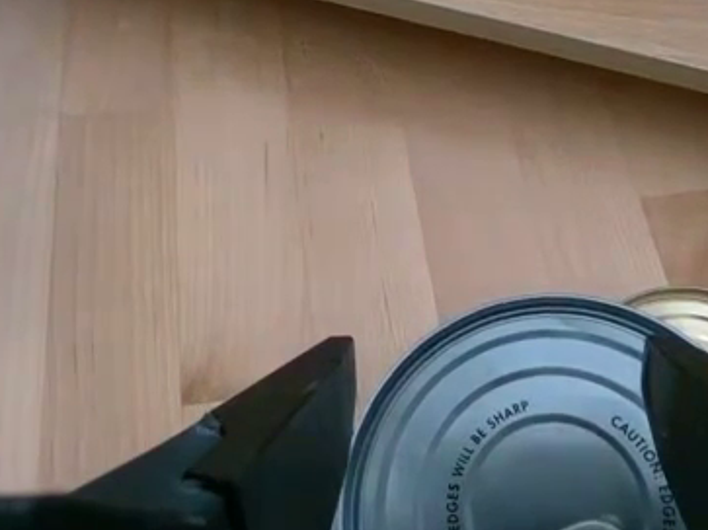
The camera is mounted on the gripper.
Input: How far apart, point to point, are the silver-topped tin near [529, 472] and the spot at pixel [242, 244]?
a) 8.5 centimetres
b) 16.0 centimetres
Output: b
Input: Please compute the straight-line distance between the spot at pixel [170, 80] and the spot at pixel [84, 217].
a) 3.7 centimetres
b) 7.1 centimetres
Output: b
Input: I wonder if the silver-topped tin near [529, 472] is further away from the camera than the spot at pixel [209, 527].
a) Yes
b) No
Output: a
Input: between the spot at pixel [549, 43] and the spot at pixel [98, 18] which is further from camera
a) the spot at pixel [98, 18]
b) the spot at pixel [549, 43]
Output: a
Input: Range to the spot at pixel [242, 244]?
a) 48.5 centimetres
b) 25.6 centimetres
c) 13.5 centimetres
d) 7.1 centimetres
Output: b
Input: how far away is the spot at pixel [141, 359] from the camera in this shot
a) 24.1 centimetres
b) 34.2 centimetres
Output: a
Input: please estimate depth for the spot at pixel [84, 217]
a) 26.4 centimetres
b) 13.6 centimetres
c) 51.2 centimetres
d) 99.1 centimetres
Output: a
